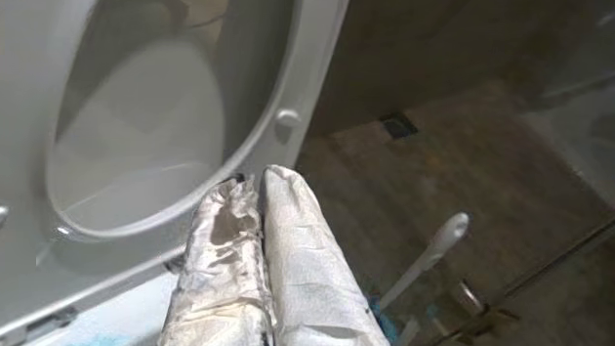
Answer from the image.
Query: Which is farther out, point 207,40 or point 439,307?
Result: Point 439,307
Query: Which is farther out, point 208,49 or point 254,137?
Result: Point 254,137
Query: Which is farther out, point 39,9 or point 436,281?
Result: Point 436,281
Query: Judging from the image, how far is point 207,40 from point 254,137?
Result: 4.8 inches
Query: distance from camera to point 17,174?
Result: 15.8 inches
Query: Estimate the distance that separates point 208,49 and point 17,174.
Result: 7.4 inches
